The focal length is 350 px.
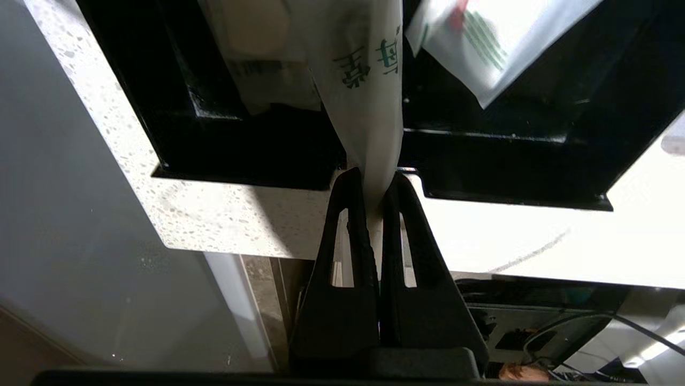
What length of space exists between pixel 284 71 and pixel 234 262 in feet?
2.19

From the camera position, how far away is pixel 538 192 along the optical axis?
158 millimetres

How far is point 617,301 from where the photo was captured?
1.184 ft

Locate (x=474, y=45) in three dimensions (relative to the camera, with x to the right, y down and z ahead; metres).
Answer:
(0.048, -0.055, 0.128)

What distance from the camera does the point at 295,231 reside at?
0.872 feet

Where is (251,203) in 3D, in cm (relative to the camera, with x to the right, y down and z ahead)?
(-6.6, 0.5, 24.6)

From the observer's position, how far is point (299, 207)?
246 mm

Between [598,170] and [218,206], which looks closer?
[598,170]

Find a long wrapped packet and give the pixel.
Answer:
(368, 80)

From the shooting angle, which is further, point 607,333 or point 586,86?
point 607,333

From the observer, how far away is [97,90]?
18.7cm

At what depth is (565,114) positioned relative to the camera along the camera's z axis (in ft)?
0.55

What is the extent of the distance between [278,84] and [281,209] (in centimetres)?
11.5

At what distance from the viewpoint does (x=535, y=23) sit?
0.12m

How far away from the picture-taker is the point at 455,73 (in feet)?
0.45

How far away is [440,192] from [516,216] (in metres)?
0.11

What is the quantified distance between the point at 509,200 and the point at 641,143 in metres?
0.05

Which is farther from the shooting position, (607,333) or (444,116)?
(607,333)
